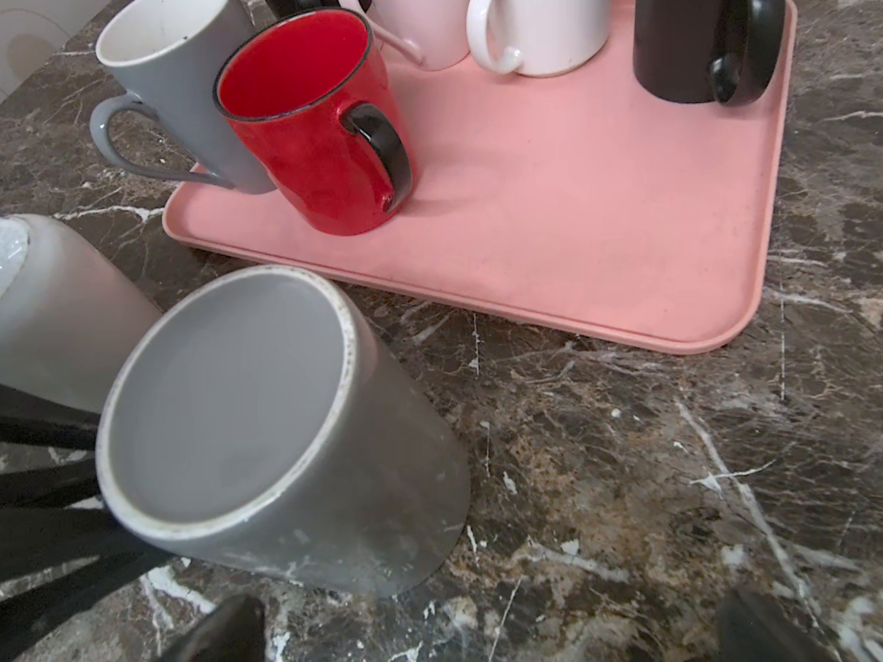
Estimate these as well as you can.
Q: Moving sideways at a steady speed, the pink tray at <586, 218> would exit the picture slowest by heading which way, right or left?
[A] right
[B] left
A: B
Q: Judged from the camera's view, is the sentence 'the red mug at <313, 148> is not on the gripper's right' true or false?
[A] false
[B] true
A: B
